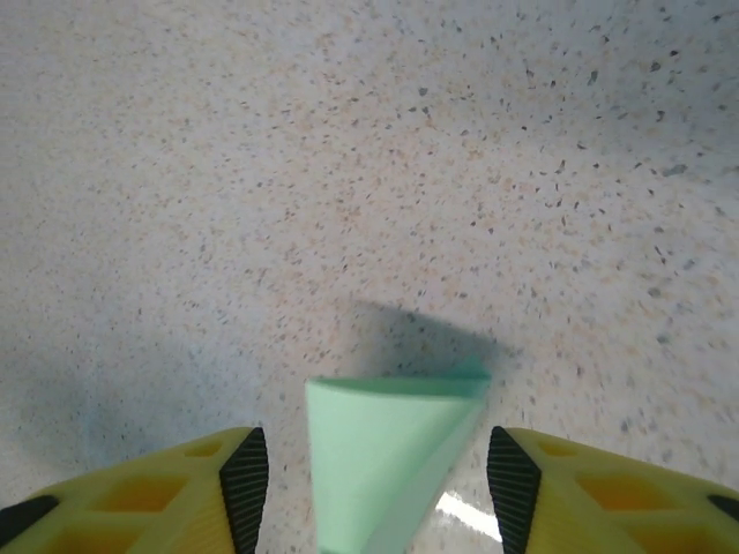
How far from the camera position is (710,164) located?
15.5 centimetres

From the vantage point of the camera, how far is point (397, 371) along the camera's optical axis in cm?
22.3

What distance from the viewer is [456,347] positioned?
0.677ft

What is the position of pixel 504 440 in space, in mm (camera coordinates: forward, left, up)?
(83, -25, -29)

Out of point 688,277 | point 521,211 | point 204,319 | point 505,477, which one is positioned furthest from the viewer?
point 204,319

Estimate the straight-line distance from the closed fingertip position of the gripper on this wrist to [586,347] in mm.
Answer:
120

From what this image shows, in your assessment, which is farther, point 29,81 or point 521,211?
point 29,81

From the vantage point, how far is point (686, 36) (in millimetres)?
157

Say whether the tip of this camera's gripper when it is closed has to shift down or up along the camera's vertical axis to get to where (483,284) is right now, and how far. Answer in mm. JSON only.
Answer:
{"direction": "up", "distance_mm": 33}

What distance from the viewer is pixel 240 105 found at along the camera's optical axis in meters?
0.27

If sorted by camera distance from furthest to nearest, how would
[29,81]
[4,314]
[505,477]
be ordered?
[4,314] > [29,81] > [505,477]

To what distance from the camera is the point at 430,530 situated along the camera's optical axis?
0.713 feet

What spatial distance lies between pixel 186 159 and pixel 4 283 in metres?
0.31

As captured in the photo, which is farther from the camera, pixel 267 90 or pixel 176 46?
pixel 176 46

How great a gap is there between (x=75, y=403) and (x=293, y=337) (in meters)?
0.26

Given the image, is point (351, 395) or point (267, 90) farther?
point (267, 90)

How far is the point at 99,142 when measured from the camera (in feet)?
1.15

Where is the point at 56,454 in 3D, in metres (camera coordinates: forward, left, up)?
(0.414, 0.292, -0.160)

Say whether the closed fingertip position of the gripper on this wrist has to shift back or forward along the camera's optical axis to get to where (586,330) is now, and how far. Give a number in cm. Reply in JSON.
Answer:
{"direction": "forward", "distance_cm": 8.5}

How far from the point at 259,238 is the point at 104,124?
18.9cm

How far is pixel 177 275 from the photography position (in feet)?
1.01

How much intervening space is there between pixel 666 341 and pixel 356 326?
13.6cm

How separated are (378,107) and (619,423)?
0.17 metres

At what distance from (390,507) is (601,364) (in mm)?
107

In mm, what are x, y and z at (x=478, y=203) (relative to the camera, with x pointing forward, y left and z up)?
(198, -47, 34)

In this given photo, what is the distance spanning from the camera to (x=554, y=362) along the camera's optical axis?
185 mm

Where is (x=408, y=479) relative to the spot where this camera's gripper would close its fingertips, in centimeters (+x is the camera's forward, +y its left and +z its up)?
(9.8, -1.4, -4.9)
